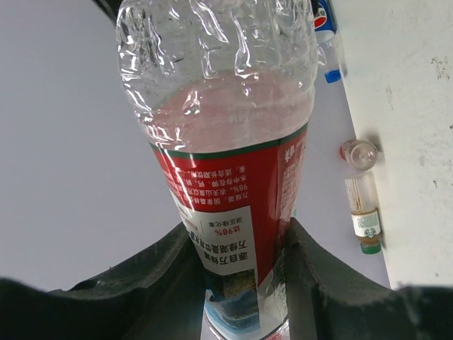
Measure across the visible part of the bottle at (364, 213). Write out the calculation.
True span ≈ 5.6 cm
Edge pixels: (351, 216), (378, 211)
Span in the image = √((378 - 351)² + (216 - 211)²) = 27 px
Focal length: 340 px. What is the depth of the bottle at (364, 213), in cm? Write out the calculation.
Depth = focal length · true span / span in the image = 340 · 5.6 / 27 = 70.5 cm
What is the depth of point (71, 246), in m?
0.730
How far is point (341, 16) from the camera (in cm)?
63.5
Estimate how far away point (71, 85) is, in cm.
71.9
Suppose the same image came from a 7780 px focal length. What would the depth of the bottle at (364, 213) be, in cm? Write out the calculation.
Depth = focal length · true span / span in the image = 7780 · 5.6 / 27 = 1613.6 cm
